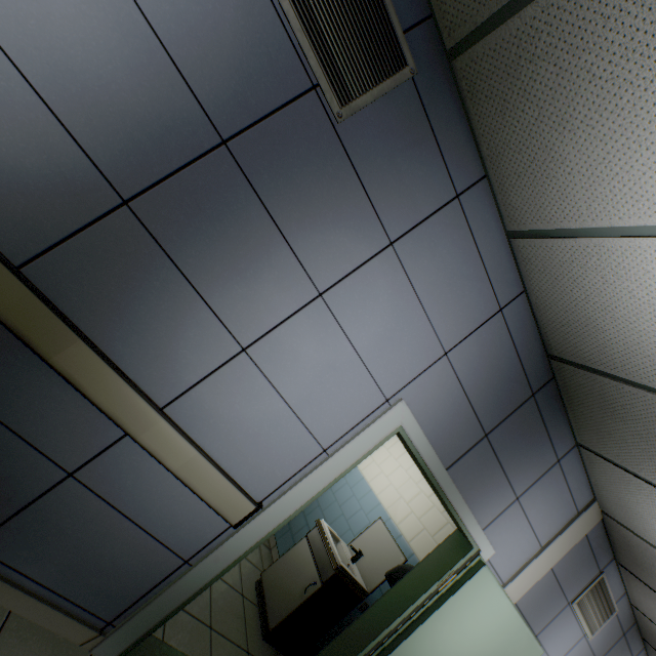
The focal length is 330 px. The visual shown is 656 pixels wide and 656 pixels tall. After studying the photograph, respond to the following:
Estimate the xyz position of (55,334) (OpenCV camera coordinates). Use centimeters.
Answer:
(-112, 3, 134)

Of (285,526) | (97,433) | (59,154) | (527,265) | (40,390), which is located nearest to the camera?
(59,154)

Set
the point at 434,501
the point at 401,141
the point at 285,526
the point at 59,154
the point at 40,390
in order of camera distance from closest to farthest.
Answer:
the point at 59,154 < the point at 40,390 < the point at 401,141 < the point at 434,501 < the point at 285,526

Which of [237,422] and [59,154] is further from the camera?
[237,422]

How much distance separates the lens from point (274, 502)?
1918mm

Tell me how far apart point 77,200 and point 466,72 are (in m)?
1.85

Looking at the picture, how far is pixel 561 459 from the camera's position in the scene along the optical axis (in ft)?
9.25

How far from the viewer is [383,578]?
3.47 metres

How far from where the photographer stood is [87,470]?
1562mm

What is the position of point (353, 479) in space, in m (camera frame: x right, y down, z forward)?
(0.36, 2.18, 4.73)

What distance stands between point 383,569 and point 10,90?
4.53 metres

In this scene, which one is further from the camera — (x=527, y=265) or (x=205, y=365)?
(x=527, y=265)

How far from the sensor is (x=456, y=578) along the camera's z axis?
2.65 m

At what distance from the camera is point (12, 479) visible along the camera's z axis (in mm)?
1465

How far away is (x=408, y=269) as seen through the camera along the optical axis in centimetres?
188

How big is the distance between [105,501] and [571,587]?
447 centimetres

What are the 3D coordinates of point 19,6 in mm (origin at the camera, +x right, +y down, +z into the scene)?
(-1058, -1104, 1127)

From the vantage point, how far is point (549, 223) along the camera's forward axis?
173cm

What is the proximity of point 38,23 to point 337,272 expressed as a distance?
1.44 metres

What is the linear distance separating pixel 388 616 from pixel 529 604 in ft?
5.44

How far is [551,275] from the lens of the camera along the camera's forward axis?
1923 mm

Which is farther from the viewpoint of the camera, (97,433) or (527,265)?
(527,265)

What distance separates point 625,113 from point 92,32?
197 cm
